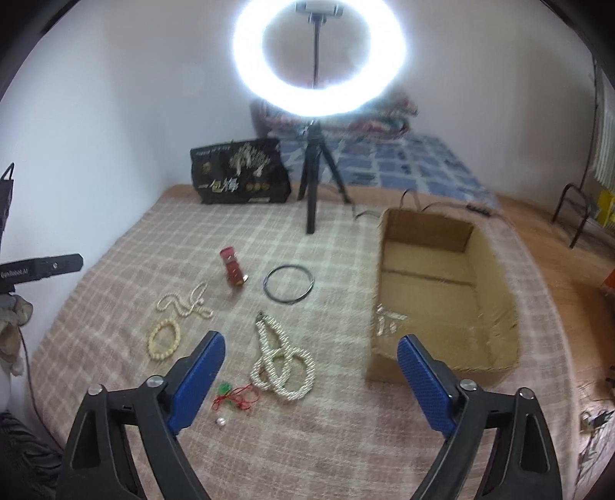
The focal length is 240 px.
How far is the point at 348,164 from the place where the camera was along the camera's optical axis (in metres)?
0.74

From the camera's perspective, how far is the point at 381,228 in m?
0.32

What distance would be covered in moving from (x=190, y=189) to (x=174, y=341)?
509 millimetres

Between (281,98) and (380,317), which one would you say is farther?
(281,98)

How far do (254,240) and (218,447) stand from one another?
33.5cm

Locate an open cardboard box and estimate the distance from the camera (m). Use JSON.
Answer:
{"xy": [442, 292], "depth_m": 0.295}

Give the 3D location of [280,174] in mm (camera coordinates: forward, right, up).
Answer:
(471, -61, 196)

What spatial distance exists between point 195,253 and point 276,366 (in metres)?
0.27

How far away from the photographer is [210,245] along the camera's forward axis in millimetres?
412

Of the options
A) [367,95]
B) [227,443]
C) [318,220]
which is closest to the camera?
[227,443]

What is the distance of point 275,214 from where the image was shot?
1.567 feet

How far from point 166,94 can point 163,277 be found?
591 millimetres

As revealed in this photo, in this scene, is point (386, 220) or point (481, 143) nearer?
point (386, 220)

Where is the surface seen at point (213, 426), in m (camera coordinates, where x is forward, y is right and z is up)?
(0.191, -0.099, -0.165)

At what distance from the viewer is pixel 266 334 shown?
10.83 inches

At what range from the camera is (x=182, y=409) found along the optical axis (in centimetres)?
6.1

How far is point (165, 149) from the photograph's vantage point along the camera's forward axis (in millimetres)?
565

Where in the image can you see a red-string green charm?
[233, 394]

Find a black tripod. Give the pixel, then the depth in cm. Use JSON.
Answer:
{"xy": [313, 192], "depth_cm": 41.1}

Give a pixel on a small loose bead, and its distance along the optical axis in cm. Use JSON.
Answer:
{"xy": [220, 422], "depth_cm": 19.2}

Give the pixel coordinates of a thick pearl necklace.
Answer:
(283,365)

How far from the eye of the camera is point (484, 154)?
1173mm
